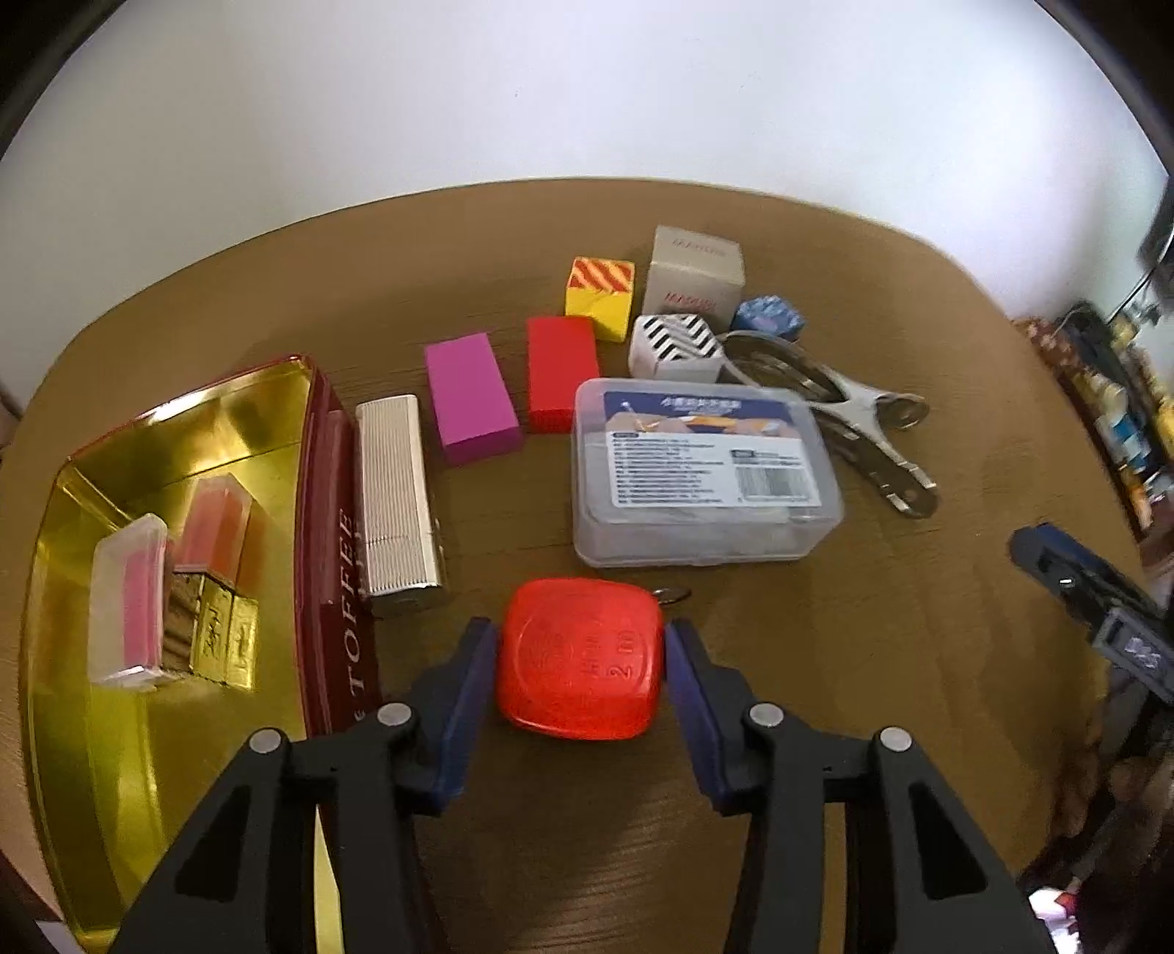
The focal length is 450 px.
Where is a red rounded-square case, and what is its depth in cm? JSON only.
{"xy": [579, 657], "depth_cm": 11.7}
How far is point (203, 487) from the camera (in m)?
0.14
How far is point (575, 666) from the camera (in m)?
0.12
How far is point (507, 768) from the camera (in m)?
0.12
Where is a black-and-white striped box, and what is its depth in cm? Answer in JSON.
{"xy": [676, 344], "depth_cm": 18.1}
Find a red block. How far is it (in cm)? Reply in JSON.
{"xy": [560, 370], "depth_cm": 18.0}
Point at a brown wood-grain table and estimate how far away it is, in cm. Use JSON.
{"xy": [843, 696], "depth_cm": 13.0}
